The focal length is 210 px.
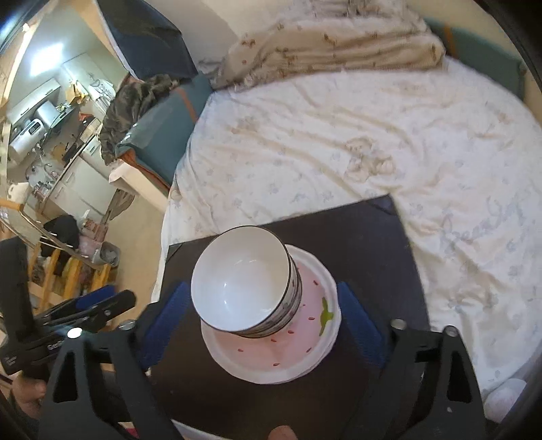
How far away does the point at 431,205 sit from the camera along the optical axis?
258 millimetres

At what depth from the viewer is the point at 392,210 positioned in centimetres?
30.0

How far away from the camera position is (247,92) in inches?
34.25

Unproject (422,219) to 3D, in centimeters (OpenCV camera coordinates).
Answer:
(25.3, -1.0, 26.0)

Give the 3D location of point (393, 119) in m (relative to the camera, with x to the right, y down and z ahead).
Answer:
(0.316, -0.255, 0.382)

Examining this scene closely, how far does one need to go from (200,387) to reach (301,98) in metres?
0.825

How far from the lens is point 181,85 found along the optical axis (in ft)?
2.441

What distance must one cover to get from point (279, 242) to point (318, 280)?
104mm

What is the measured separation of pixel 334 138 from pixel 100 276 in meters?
1.625

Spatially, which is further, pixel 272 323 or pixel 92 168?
pixel 92 168

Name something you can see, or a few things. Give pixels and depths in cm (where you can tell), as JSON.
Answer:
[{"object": "bowls", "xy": [244, 284]}, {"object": "black table", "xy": [372, 244], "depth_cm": 28.9}, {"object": "plates", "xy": [298, 342], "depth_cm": 24.0}]

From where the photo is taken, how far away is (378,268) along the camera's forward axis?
26.7 cm

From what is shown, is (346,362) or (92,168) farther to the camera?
(92,168)

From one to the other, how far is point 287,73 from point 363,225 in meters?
0.863

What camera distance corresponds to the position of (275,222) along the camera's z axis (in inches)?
15.26

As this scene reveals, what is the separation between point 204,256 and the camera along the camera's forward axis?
22.8 cm

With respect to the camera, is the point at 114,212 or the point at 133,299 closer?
the point at 133,299

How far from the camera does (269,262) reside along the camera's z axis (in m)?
0.199
